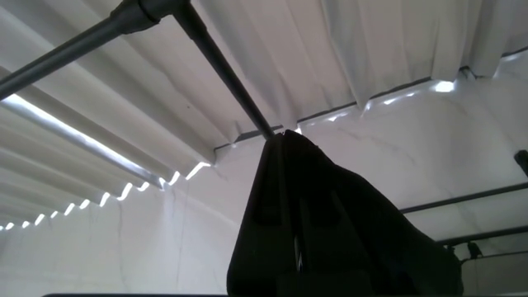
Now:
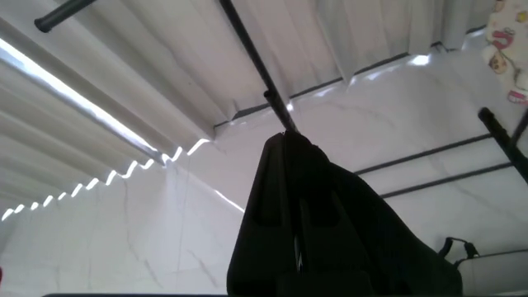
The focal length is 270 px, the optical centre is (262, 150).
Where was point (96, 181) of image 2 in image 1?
[89, 201]
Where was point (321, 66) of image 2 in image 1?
[333, 89]
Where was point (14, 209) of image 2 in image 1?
[4, 227]
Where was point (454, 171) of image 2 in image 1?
[485, 224]
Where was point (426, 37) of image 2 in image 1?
[453, 60]
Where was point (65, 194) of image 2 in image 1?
[57, 212]
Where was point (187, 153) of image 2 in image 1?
[185, 178]
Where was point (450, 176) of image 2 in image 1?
[481, 230]
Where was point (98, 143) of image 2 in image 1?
[89, 167]
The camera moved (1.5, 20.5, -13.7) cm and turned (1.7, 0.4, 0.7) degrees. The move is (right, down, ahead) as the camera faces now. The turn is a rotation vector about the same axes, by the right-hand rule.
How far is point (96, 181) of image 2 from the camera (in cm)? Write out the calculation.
In image 1: (89, 201)
Lens distortion: small
Corrected for the turn = (89, 201) rotated by (-1.7, -0.4, -0.7) degrees = (86, 212)
Shift in y = 212 - 181 = 31 px
Pixels from centre = 212 - 150 = 62 px
Depth = (focal length × move down - pixels from centre × move ahead) / shift = (270 × 20.5 - 62 × (-13.7)) / 31 = (5535 - (-849.4)) / 31 = 6384.4 / 31 = 205.9 cm
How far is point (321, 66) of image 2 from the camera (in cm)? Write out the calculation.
In image 1: (333, 89)
Lens distortion: small
Corrected for the turn = (333, 89) rotated by (-1.7, -0.4, -0.7) degrees = (330, 97)
Shift in y = 97 - 66 = 31 px
Pixels from centre = 97 - 150 = -53 px
Depth = (focal length × move down - pixels from centre × move ahead) / shift = (270 × 20.5 - (-53) × (-13.7)) / 31 = (5535 - 726.1) / 31 = 4808.9 / 31 = 155.1 cm
